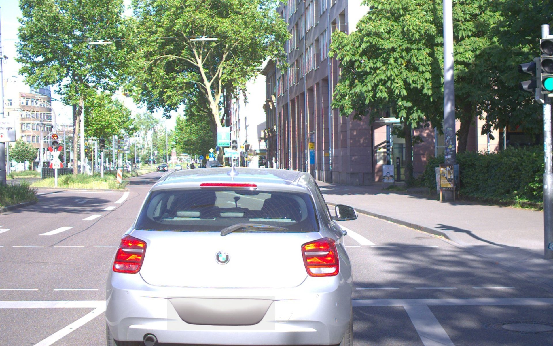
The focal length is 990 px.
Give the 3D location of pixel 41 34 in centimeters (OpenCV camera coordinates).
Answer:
(-1379, -792, 5846)

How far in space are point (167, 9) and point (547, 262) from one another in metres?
67.4

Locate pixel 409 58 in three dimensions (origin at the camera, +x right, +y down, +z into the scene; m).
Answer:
(4.84, -3.93, 35.34)

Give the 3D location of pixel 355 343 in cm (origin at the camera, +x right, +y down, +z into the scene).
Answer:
(66, 141, 805)

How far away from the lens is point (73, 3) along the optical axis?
60.3 metres

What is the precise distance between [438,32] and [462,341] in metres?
27.4

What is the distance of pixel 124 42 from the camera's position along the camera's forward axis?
5976cm

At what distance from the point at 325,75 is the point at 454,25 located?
40789 millimetres

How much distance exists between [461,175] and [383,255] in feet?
58.4

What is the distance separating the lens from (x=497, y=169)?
3155 cm

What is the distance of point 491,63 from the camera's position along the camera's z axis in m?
35.3

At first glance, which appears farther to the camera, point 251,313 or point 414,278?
point 414,278

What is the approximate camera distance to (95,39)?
60.5m

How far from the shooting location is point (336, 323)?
6390 mm

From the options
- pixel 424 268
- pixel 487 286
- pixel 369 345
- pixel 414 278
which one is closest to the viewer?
pixel 369 345

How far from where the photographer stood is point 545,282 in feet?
41.2

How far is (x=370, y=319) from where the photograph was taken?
30.9 feet

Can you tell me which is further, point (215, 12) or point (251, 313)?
point (215, 12)

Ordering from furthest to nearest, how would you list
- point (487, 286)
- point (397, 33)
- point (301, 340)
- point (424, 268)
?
1. point (397, 33)
2. point (424, 268)
3. point (487, 286)
4. point (301, 340)

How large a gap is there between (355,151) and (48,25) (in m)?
20.0

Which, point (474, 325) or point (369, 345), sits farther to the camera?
point (474, 325)

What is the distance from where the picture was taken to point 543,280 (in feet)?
42.0

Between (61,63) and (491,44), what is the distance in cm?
3193
